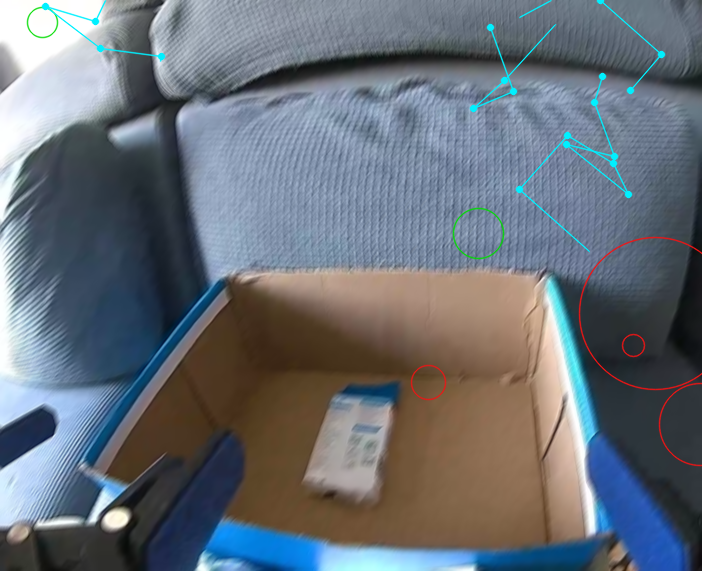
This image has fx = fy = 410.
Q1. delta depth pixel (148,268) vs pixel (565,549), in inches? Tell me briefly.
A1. About 14.7 in.

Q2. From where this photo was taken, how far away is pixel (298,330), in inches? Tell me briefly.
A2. About 16.1 in.

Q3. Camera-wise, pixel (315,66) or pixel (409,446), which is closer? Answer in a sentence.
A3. Pixel (409,446) is nearer the lens.

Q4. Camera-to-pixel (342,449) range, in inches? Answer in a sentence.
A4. Its depth is about 12.4 in.

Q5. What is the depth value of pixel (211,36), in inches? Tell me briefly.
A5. Close to 16.0 in.

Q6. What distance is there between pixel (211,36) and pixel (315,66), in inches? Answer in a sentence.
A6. I'd say 5.4 in.

